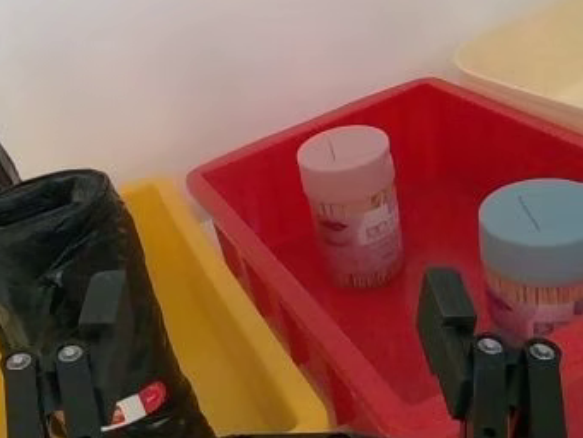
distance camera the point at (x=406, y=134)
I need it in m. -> 0.49 m.
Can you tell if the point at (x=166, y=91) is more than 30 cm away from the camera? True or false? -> True.
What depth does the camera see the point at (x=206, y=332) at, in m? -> 0.39 m.
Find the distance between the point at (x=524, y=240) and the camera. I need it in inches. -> 11 in.
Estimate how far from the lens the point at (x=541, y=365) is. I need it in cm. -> 15 cm.
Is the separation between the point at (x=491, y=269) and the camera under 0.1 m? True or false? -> False.
